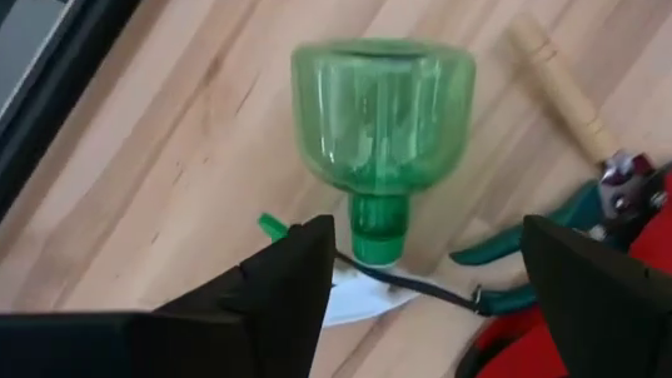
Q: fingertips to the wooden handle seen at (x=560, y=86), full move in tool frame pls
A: Right: 79mm; up: 21mm; forward: 123mm.
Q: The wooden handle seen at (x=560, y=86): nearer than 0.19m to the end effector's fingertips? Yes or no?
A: Yes.
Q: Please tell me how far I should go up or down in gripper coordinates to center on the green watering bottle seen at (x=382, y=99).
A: Up: 25mm.
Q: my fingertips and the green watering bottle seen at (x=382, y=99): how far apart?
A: ~72mm.
